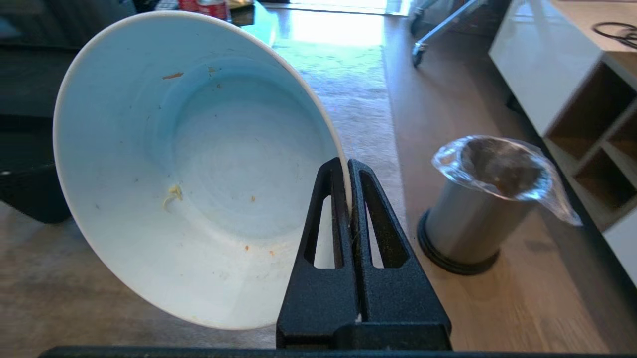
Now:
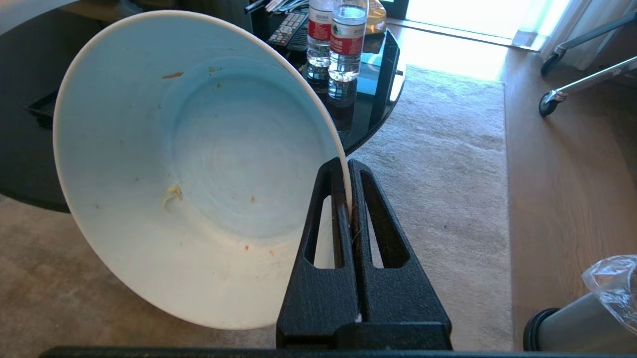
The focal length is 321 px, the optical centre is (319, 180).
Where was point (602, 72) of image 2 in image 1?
[446, 22]
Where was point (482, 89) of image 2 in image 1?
[364, 52]
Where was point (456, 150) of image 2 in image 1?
[348, 105]
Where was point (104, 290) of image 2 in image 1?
[27, 289]
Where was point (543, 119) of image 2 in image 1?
[415, 69]
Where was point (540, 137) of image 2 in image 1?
[415, 83]
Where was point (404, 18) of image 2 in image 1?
[288, 2]
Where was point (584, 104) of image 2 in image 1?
[445, 53]
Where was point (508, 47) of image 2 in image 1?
[383, 16]
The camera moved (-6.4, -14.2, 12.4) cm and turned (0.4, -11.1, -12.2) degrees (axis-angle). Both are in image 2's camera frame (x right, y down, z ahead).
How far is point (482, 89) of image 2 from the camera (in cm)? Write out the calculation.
Same point in image 1: (364, 52)
Lens distortion: small
Corrected for the turn = (364, 52) rotated by (-0.4, 11.1, 12.2) degrees = (457, 67)
Parallax in x = 457 - 482 = -25 px
Pixels from centre = 457 - 319 = 138 px
Depth = (focal length · move right - pixels from centre · move ahead) / parallax = (321 · (-6.4) - 138 · 12.4) / (-25) = (-2054.4 - 1711.2) / (-25) = -3765.6 / (-25) = 150.6 cm
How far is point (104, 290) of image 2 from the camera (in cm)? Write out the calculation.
Same point in image 1: (27, 289)
Lens distortion: small
Corrected for the turn = (27, 289) rotated by (-0.4, 11.1, 12.2) degrees = (111, 227)
Parallax in y = 227 - 290 = -63 px
Pixels from centre = 227 - 180 = 47 px
Depth = (focal length · move down - pixels from centre · move ahead) / parallax = (321 · (-14.2) - 47 · 12.4) / (-63) = (-4558.2 - 582.8) / (-63) = -5141 / (-63) = 81.6 cm
